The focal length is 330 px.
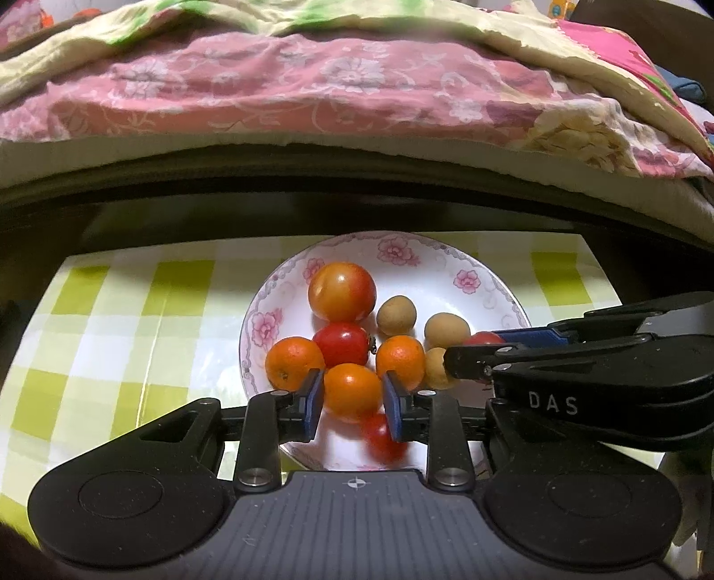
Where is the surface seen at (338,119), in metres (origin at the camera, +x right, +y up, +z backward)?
(-0.011, 0.113, -0.186)

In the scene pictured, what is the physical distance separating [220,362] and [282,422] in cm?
12.8

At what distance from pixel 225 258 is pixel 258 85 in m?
0.142

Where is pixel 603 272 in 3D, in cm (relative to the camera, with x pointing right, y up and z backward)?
(26.1, 3.0, -28.1)

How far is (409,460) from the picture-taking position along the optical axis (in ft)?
0.550

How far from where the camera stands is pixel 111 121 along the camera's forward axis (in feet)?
0.552

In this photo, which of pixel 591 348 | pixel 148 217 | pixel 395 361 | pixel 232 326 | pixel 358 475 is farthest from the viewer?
pixel 148 217

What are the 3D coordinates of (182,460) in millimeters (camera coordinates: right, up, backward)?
(-39, -36, -61)

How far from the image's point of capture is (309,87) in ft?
0.584

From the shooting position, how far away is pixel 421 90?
0.190 metres

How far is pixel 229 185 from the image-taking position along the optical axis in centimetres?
24.1

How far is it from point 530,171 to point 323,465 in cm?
26.8

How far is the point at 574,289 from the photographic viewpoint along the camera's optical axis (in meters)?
0.267

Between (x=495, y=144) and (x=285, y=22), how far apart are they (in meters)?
0.197

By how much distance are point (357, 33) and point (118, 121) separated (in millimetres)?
194

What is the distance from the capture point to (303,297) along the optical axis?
228 mm

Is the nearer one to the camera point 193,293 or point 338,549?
point 338,549

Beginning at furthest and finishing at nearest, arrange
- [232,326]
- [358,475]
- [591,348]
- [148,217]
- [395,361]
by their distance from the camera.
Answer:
[148,217] > [232,326] > [395,361] > [591,348] > [358,475]

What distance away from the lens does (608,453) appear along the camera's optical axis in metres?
0.056

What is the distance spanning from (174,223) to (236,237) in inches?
2.33

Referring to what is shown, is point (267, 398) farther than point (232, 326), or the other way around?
point (232, 326)

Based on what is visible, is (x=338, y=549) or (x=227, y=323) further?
(x=227, y=323)

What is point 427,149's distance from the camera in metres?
0.230
